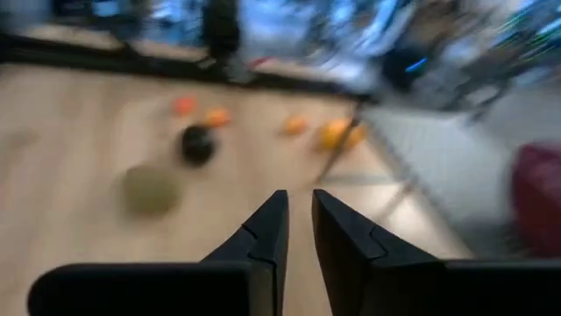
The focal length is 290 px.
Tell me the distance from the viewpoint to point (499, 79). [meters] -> Approximately 3.19 meters.
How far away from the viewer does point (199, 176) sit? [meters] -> It's 0.40 meters away.
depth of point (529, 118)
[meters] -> The depth is 3.38 meters.
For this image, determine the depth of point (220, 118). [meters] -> 0.49 meters.
